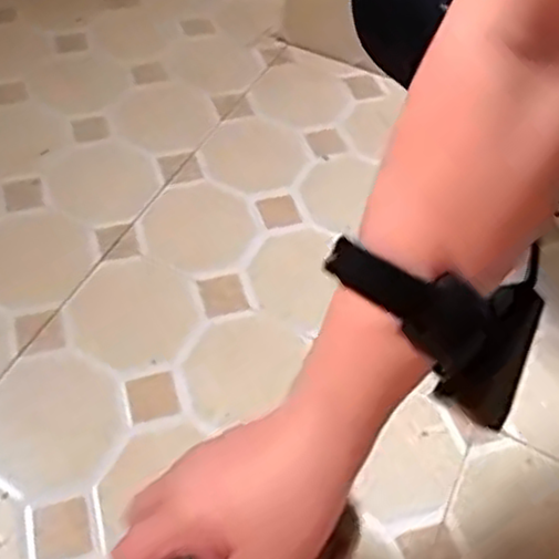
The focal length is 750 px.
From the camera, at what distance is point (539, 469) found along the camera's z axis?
53.7cm

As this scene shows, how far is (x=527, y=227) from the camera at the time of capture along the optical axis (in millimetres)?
352

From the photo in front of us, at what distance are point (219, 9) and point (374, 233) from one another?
55.7cm

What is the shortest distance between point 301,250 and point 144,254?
0.414 feet

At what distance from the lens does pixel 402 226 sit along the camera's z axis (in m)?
0.348

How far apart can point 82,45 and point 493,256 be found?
55.9cm

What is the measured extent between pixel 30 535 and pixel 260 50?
20.20 inches

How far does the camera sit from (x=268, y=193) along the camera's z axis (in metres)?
0.651

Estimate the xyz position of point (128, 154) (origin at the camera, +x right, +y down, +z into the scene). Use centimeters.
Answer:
(-13.5, -11.2, 65.9)

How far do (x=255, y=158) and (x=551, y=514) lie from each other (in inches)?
13.71

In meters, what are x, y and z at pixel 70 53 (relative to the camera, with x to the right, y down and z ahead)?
(-0.220, -0.236, 0.748)

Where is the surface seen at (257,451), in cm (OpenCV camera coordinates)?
(-1.2, 7.8, 37.4)

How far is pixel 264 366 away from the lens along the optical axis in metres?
0.551

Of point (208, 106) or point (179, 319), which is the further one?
point (208, 106)

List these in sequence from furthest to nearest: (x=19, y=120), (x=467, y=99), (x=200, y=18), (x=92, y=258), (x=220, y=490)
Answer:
(x=200, y=18), (x=19, y=120), (x=92, y=258), (x=220, y=490), (x=467, y=99)

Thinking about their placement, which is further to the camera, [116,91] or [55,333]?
[116,91]

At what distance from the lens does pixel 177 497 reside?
38.0 centimetres

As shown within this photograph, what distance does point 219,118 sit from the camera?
2.295 feet

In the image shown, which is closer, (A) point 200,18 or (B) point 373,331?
(B) point 373,331

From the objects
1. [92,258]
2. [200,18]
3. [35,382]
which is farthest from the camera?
[200,18]

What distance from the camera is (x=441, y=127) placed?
33.3cm

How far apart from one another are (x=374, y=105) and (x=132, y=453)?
1.329 feet

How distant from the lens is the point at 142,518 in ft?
1.261
